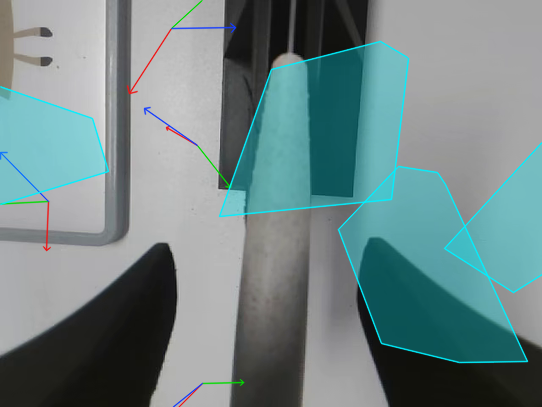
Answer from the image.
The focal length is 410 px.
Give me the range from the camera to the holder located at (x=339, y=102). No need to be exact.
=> Roughly 23 centimetres
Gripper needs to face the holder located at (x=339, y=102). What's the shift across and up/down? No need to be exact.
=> Right 4 centimetres, then up 2 centimetres
